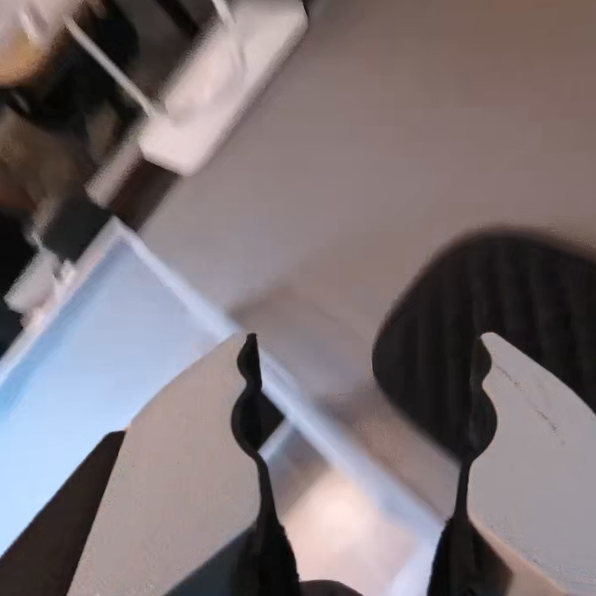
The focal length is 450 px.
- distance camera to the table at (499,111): 32cm
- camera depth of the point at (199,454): 8cm
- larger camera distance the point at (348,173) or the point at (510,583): The point at (348,173)
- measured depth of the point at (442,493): 21cm
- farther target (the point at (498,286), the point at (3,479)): The point at (3,479)
